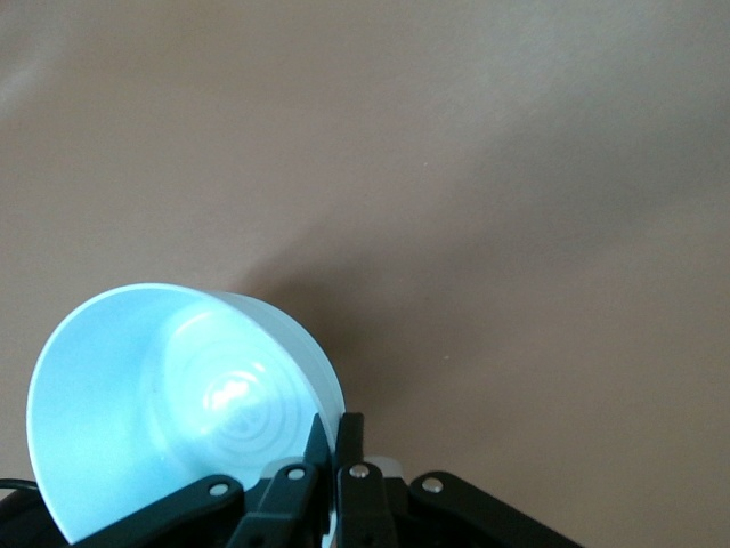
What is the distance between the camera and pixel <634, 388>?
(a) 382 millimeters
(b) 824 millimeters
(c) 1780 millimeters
a
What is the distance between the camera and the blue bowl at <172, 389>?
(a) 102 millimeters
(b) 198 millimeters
b
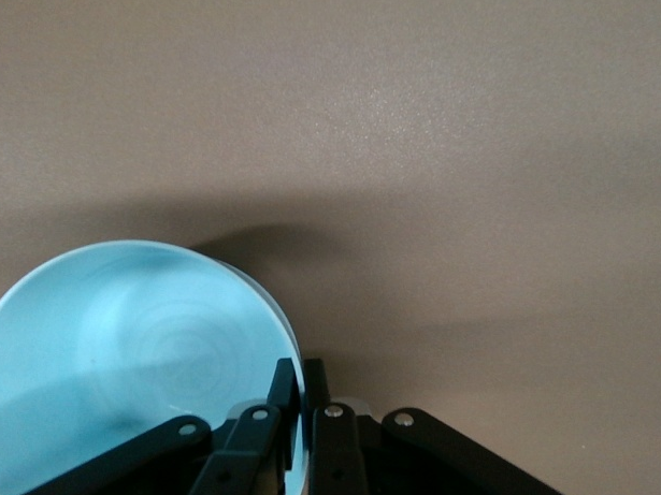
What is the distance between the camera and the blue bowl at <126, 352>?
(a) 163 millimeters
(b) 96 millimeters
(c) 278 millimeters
a
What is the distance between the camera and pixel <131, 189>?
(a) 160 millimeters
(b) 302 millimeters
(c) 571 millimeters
a
